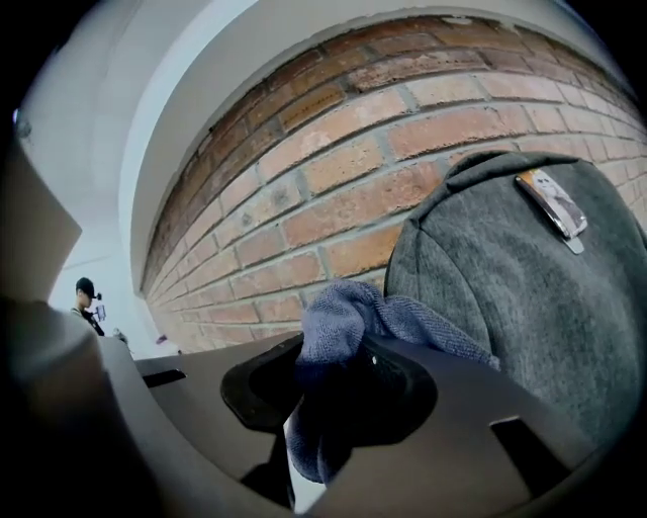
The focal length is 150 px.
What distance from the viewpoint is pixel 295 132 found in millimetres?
188

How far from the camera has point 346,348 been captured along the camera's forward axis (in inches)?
2.90

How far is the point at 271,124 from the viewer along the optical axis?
7.76 inches

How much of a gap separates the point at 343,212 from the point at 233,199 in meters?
0.219

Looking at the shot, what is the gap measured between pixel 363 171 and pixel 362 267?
122 mm

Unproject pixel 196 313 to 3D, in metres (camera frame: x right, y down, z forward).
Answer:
(-0.482, 0.201, 0.434)

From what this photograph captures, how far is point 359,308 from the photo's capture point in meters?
0.090

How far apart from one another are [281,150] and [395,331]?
266 mm

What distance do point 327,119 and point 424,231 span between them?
19.9 centimetres

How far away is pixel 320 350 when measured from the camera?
69mm

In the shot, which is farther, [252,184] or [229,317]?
[229,317]

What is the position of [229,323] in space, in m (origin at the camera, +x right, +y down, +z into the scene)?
(-0.266, 0.174, 0.347)

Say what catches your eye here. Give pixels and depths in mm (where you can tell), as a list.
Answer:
- cloth (344, 315): 82 mm
- backpack (526, 305)

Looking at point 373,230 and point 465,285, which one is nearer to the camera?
point 465,285

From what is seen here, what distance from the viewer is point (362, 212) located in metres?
0.184

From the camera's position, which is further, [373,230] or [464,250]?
[373,230]

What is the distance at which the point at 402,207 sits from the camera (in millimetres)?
166

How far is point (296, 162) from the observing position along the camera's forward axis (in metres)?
0.198
